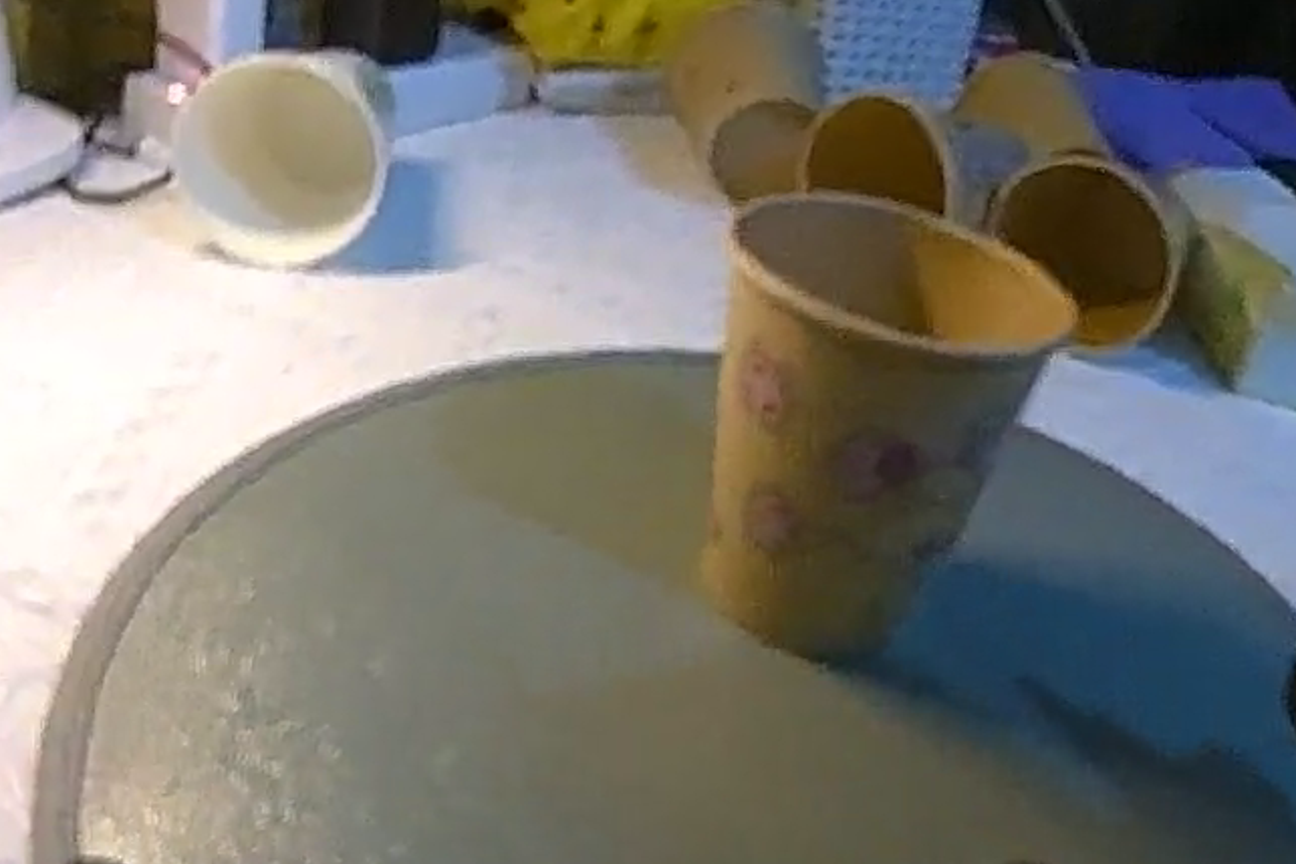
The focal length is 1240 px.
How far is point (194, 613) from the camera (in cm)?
25.4
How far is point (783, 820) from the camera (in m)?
0.227
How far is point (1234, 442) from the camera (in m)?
0.380
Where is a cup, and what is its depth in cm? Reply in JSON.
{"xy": [861, 444], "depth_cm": 22.5}
